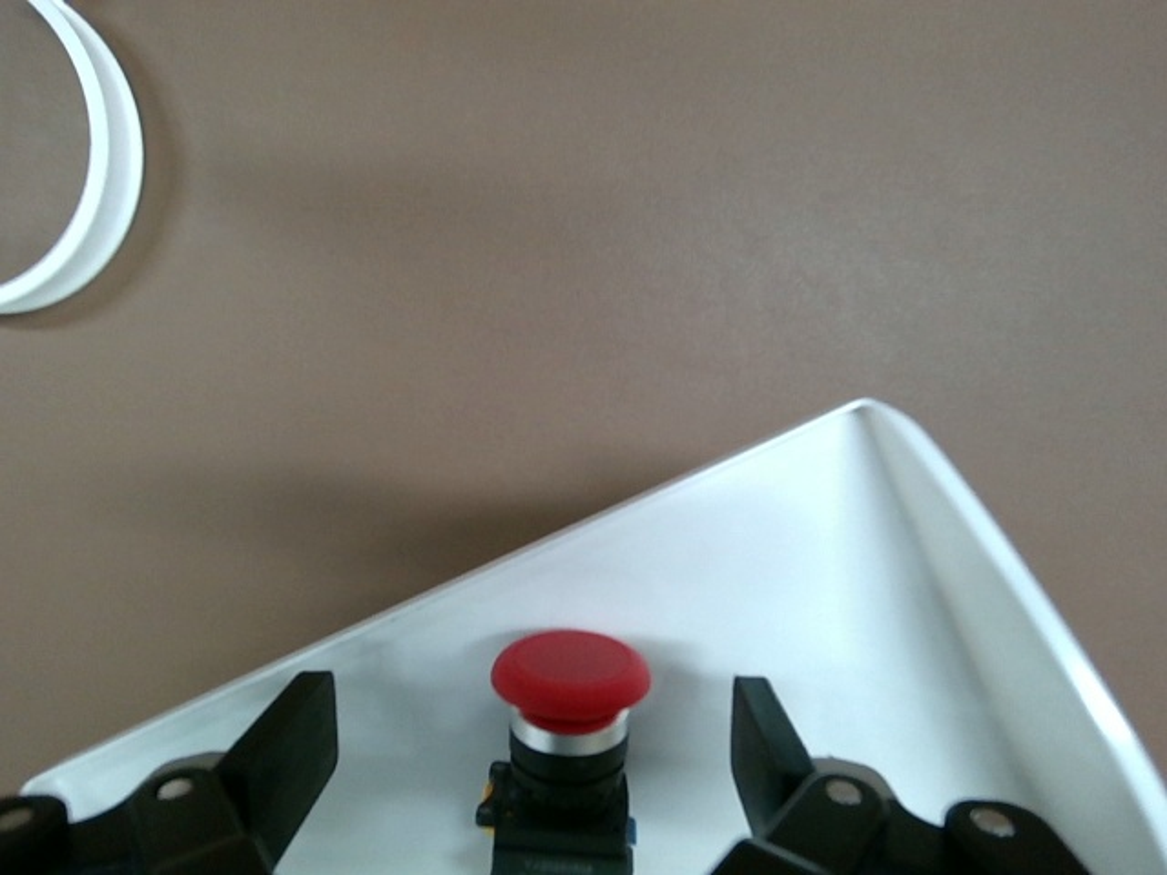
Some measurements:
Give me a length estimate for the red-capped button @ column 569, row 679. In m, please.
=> approx. 0.038 m
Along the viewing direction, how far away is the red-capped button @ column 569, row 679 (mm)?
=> approx. 170 mm
